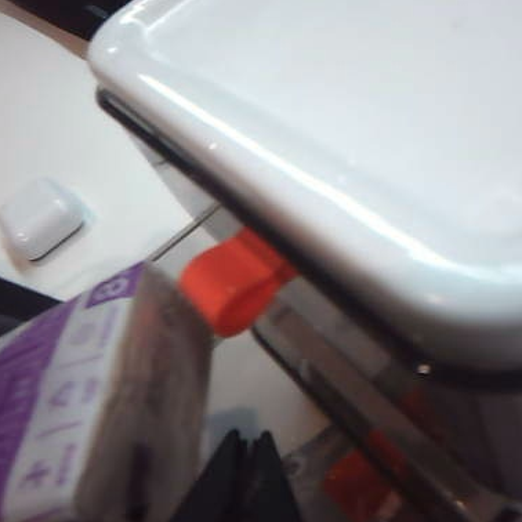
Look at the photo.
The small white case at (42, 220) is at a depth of 0.365 metres.
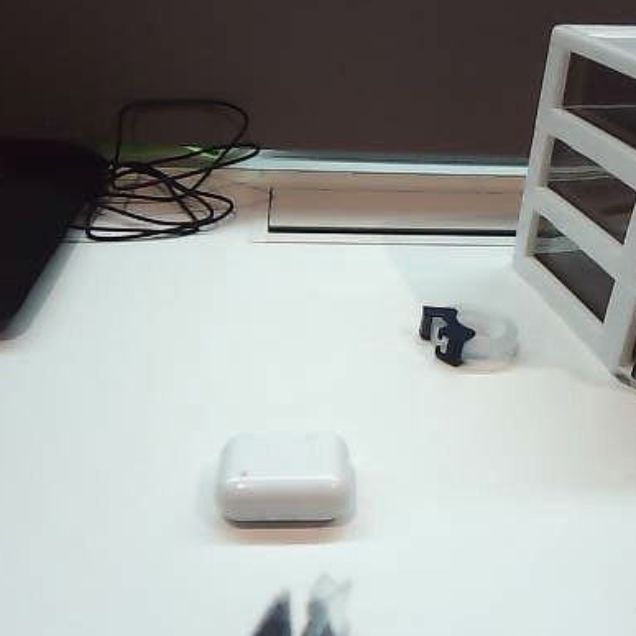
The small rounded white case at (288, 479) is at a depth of 0.303 metres.
